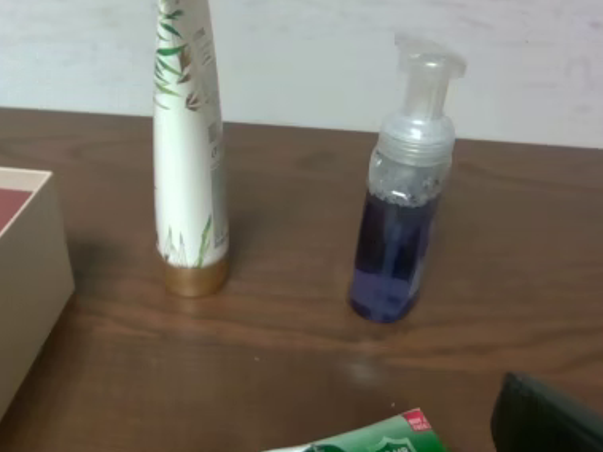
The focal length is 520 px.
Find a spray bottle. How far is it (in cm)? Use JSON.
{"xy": [409, 161], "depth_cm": 28.8}
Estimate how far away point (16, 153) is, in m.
0.534
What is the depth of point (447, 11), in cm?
51.4
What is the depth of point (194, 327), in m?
0.332
